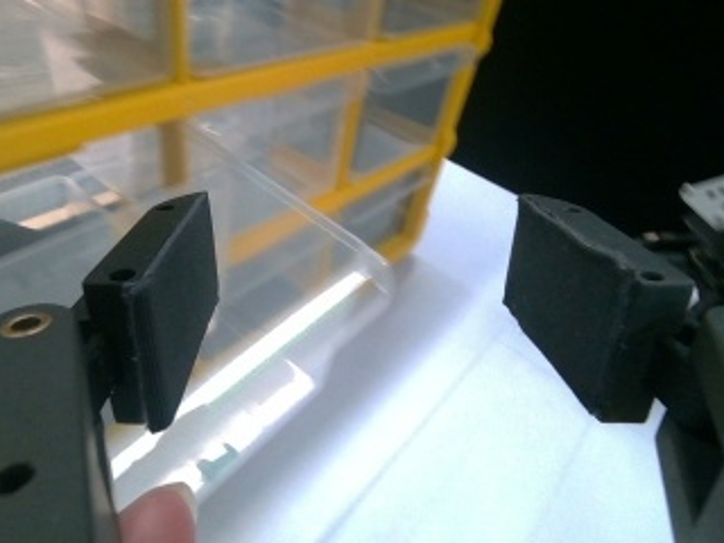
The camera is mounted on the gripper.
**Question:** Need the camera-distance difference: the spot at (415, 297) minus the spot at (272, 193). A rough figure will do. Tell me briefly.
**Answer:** Around 261 millimetres deeper.

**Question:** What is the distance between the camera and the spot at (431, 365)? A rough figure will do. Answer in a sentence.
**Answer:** That's 391 millimetres.

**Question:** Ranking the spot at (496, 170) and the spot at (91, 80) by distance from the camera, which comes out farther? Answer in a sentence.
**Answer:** The spot at (496, 170) is more distant.

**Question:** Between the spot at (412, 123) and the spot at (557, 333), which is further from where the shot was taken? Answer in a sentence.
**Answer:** It would be the spot at (412, 123).

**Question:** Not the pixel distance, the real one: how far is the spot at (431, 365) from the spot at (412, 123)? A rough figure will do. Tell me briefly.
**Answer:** ~186 millimetres

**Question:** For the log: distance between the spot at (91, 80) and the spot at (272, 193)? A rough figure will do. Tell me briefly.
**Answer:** Close to 73 millimetres.

